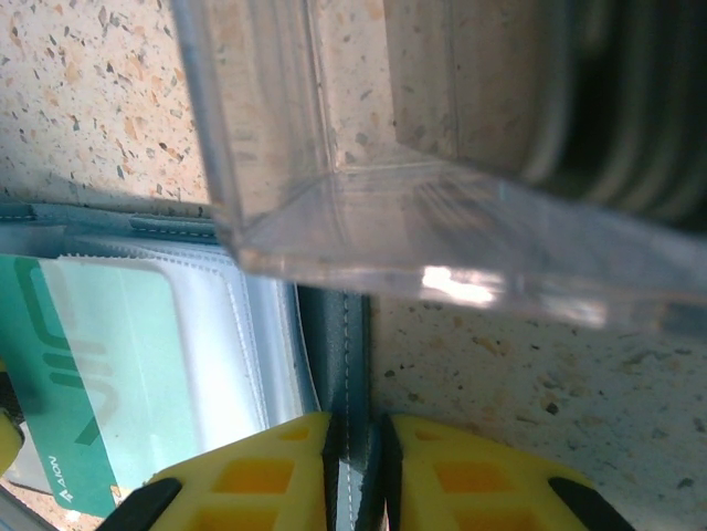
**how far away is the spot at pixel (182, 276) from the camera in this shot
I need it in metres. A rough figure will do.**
Approx. 0.09 m.

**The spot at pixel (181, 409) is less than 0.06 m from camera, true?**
No.

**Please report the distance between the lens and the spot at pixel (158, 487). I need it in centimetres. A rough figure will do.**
Approx. 6 cm.

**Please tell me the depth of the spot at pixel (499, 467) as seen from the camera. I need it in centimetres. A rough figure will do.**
Approx. 7 cm.

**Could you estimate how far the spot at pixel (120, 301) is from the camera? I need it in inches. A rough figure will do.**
Approx. 4 in.

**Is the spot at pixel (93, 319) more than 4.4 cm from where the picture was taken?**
Yes.

